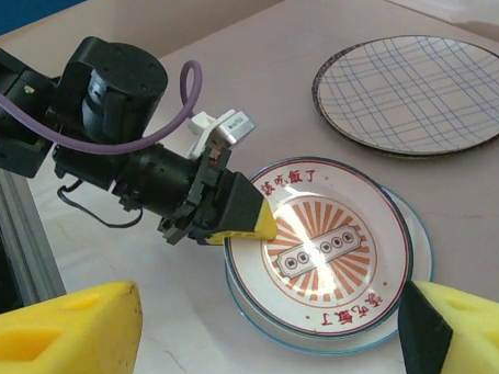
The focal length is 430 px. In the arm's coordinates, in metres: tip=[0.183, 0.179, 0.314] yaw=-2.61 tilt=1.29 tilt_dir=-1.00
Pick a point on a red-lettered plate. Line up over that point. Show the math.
Red-lettered plate: pixel (317, 253)
Going straight down, the gripper lands: below the image
Error right in the image ≈ 0.008 m
Error up in the image ≈ 0.187 m
Image right, in the arm's axes = (cos(yaw), sin(yaw)) = (cos(-2.61), sin(-2.61)) = (-0.862, -0.507)
Image up, in the arm's axes = (-sin(yaw), cos(yaw)) = (0.507, -0.862)
Move = error right · image right + error up · image up = 0.008 · (-0.862, -0.507) + 0.187 · (0.507, -0.862) = (0.088, -0.165) m
Goal = tip + move = (0.183, 0.179) + (0.088, -0.165) = (0.271, 0.014) m
Distance to move = √(0.088² + (-0.165)²) = 0.187 m
Lined up to begin with (within 0.02 m)? 0.187 ≥ 0.02, so no
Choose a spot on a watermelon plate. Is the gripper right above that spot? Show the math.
Watermelon plate: pixel (422, 253)
Going straight down, the gripper lands: below the image
Error right in the image ≈ 0.108 m
Error up in the image ≈ 0.190 m
Image right, in the arm's axes = (cos(yaw), sin(yaw)) = (cos(-2.61), sin(-2.61)) = (-0.862, -0.507)
Image up, in the arm's axes = (-sin(yaw), cos(yaw)) = (0.507, -0.862)
Move = error right · image right + error up · image up = 0.108 · (-0.862, -0.507) + 0.190 · (0.507, -0.862) = (0.003, -0.219) m
Goal = tip + move = (0.183, 0.179) + (0.003, -0.219) = (0.186, -0.040) m
Distance to move = √(0.003² + (-0.219)²) = 0.219 m
Lined up (within 0.02 m)? 0.219 ≥ 0.02, so no
